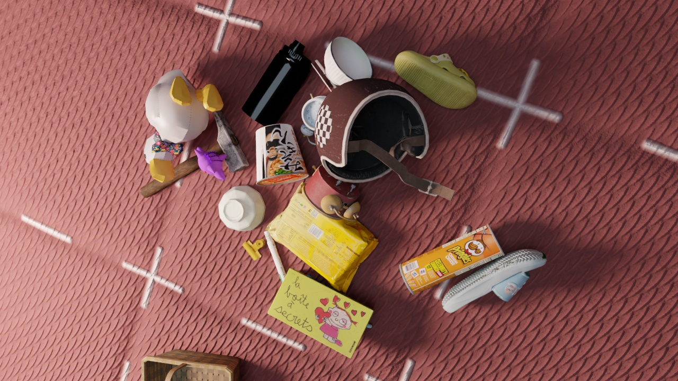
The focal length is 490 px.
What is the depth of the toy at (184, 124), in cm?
113.2
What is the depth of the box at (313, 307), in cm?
113.3
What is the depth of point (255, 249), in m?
1.189
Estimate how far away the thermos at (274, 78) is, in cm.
112.1
